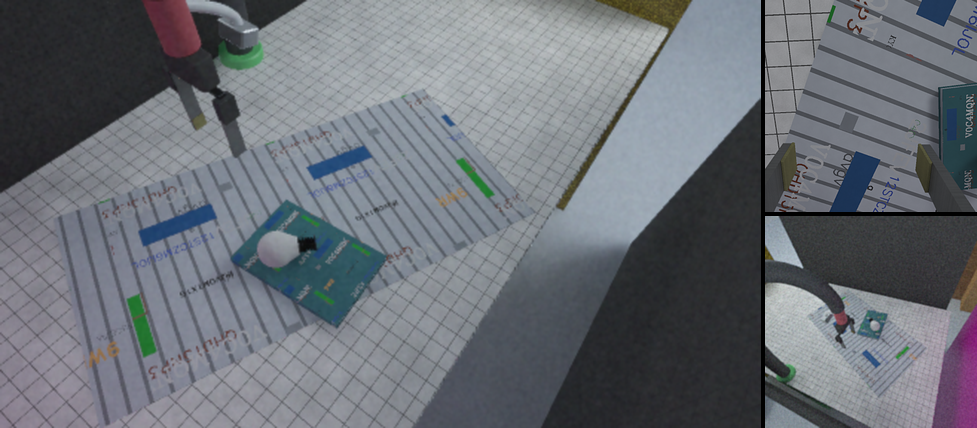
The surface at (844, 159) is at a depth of 0.26 meters.
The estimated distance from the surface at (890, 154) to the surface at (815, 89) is 0.12 meters.
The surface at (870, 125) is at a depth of 0.25 meters.
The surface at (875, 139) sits 0.25 meters from the camera.
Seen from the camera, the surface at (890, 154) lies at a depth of 0.26 meters.
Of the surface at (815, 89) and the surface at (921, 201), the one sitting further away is the surface at (921, 201).
